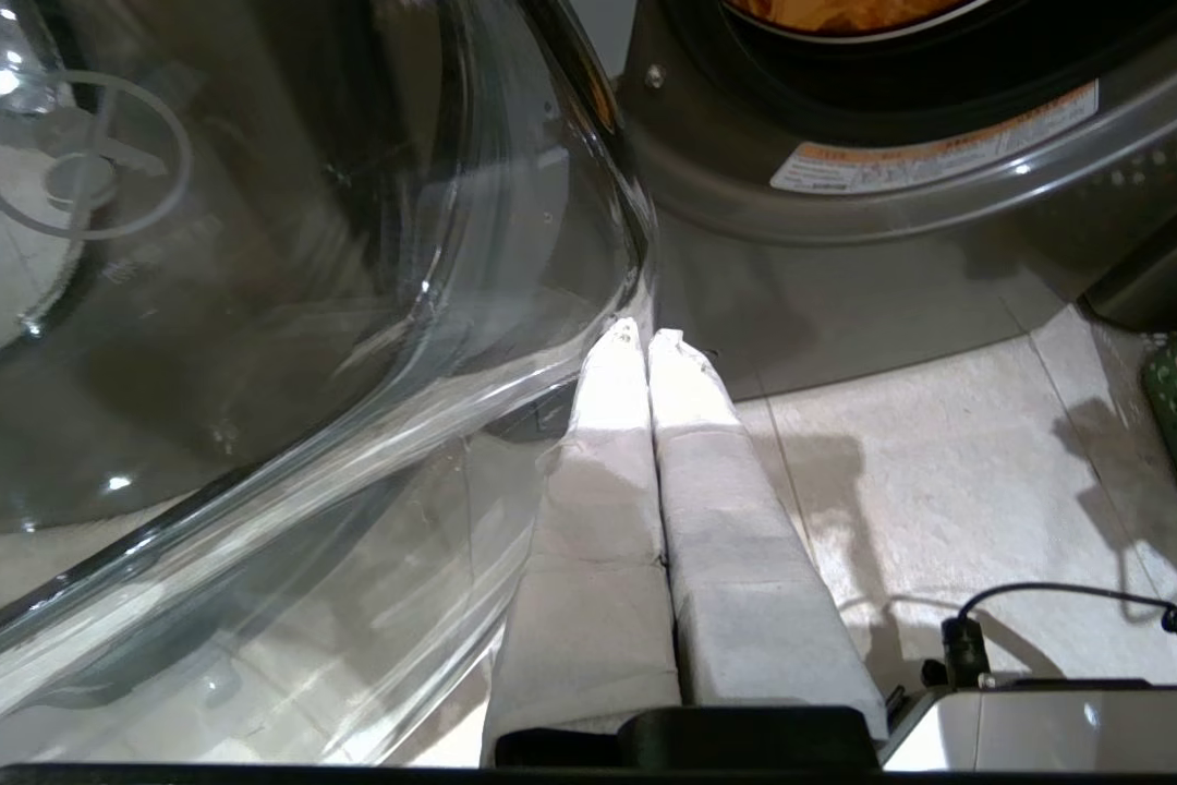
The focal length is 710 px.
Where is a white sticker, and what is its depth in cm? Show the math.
Location: (823, 170)
Edge pixels: (769, 183), (1092, 114)
Apparent span = sqrt((1092 - 769)^2 + (183 - 114)^2) = 330 px
Actual span ≈ 25.4 cm
Distance = focal length * actual span / apparent span = 710 * 25.4 / 330 = 54.6 cm
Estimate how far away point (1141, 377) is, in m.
0.835
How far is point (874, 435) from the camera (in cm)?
80.9
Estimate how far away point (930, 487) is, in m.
0.783
